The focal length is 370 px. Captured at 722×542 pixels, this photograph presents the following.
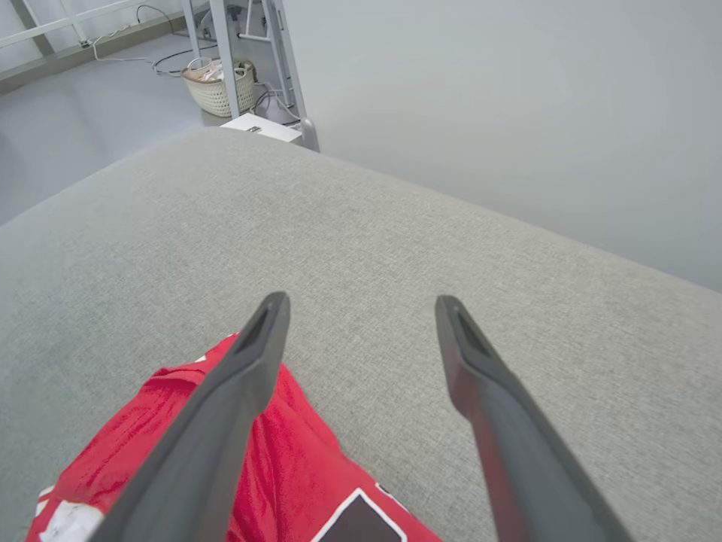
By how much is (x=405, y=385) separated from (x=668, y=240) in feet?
1.35

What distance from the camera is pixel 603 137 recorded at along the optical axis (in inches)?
17.33

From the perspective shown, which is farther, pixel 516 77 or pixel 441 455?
pixel 516 77

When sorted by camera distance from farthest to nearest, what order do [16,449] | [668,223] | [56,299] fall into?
1. [668,223]
2. [56,299]
3. [16,449]

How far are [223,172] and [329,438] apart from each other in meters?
0.38

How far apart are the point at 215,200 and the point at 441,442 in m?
0.36

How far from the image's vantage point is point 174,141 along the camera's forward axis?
57.1cm

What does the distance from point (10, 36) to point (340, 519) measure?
3.19 meters

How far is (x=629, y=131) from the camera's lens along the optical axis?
0.42 meters

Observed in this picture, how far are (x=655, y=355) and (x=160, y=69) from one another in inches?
114.93

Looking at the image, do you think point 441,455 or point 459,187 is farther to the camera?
point 459,187

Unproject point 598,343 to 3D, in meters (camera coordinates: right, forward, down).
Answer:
(0.170, 0.269, 0.052)

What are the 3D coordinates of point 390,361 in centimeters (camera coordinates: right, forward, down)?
(2.1, 26.7, 6.5)

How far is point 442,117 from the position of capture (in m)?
0.58

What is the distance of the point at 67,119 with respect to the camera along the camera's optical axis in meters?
1.95

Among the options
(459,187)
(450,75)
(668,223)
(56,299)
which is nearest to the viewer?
(56,299)

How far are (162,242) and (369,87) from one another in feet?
1.52

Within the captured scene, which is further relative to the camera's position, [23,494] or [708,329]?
[708,329]

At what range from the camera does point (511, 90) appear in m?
0.48

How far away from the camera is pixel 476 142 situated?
1.853ft

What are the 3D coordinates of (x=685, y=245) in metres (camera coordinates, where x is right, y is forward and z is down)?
(0.385, 0.441, -0.030)

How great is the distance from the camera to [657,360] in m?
0.26

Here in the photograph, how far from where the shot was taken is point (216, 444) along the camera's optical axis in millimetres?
65
